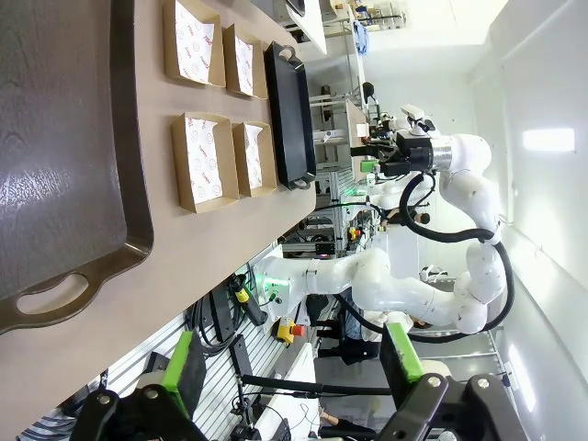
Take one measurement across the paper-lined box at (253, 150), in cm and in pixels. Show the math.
Real size: about 15.7 cm
Edges: (250, 122), (259, 195)
Apparent size = sqrt((259 - 250)^2 + (195 - 122)^2) = 74 px
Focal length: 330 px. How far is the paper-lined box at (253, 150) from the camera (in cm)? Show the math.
Distance = focal length * real size / apparent size = 330 * 15.7 / 74 = 70.0 cm
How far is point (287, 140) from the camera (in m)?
0.88
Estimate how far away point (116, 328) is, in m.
0.33
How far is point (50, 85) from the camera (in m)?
0.24
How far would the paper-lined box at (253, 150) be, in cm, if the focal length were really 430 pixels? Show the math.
Distance = focal length * real size / apparent size = 430 * 15.7 / 74 = 91.2 cm
